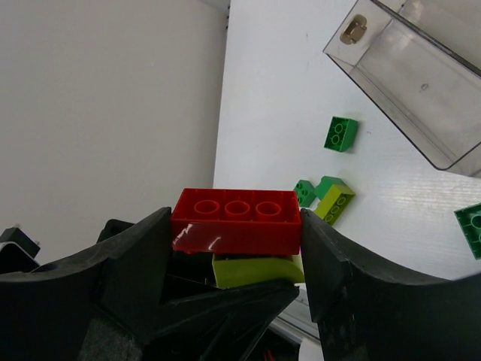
If a finger tracing straight across the picture must touch the red lego at column 214, row 221 before the green lego at column 343, row 129, does it start from the right or left?
Left
In 'the red lego at column 214, row 221 is ___ the camera than the green lego at column 343, row 129', which phrase, farther from or closer to, would make the sentence wrong?
Farther from
Suppose the gripper picks items starting from the bottom of the frame and working up. Which of the green lego at column 343, row 129 or the short green brick at column 304, row 188 does it pick second?
The green lego
If this photo were flipped upside down, would the green lego at column 343, row 129 appear below the short green brick at column 304, row 188?
Yes
If the green lego at column 343, row 129 were pushed to the right in the image, would it end up nearer the photo's centre?
No
Moving the red lego at column 214, row 221 only sideways to close the gap with the short green brick at column 304, row 188, does it go left or right?
Right
